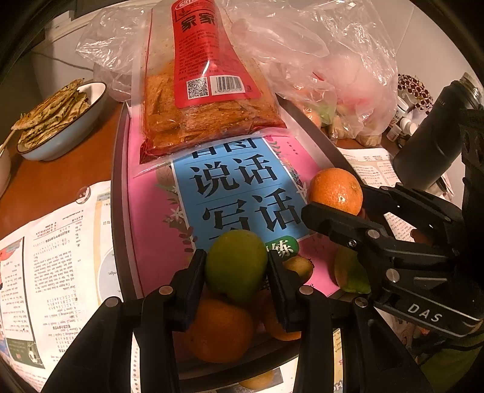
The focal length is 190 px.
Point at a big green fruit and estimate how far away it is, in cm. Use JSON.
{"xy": [236, 264], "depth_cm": 9.6}
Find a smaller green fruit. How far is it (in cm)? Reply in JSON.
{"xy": [301, 265], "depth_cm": 12.3}
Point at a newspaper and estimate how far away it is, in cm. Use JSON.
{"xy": [372, 164], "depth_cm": 26.1}
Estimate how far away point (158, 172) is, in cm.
16.8
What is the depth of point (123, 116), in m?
0.175
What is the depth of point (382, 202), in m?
0.112
